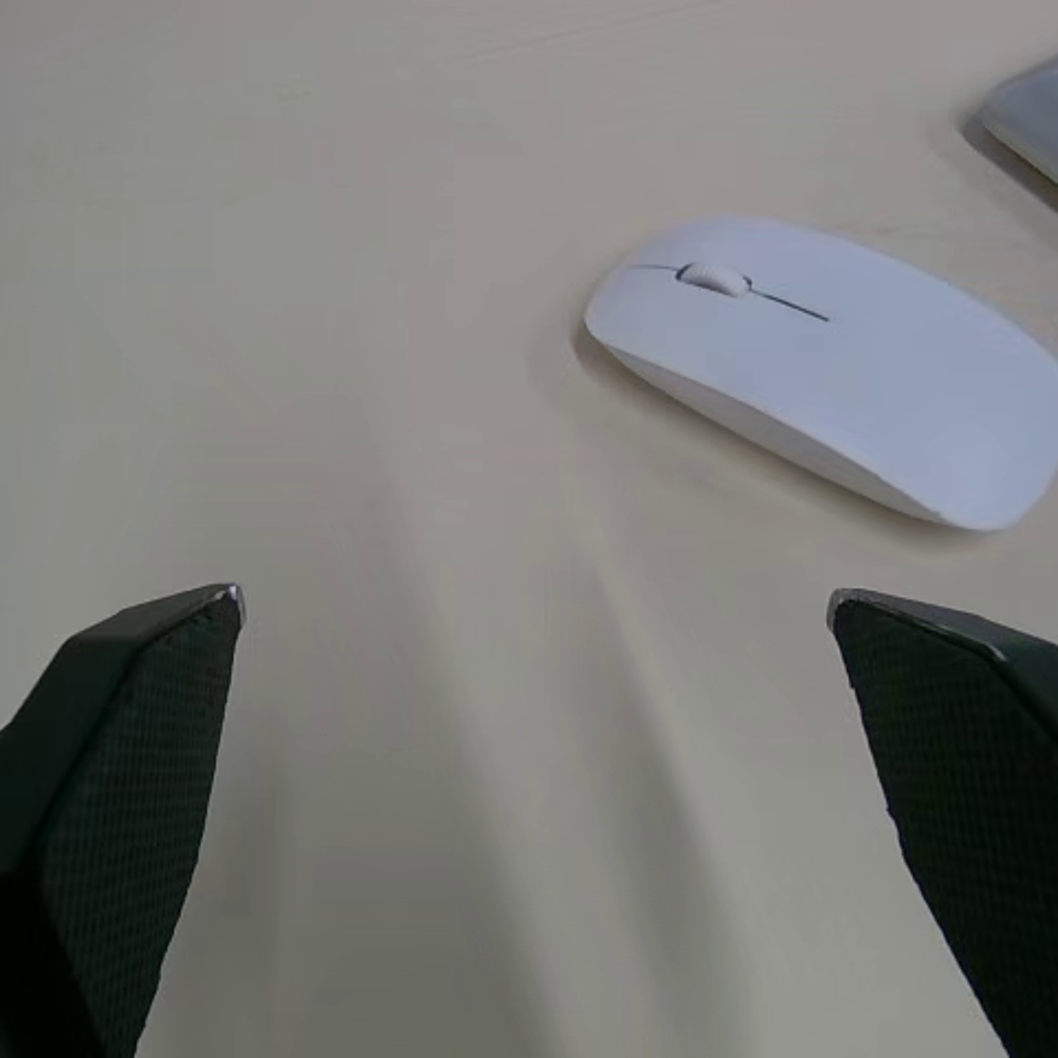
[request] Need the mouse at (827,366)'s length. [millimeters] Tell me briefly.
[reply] The actual length of the mouse at (827,366) is close to 113 mm.
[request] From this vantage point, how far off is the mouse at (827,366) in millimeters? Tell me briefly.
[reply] Relative to the camera, the mouse at (827,366) sits at a depth of 197 mm.
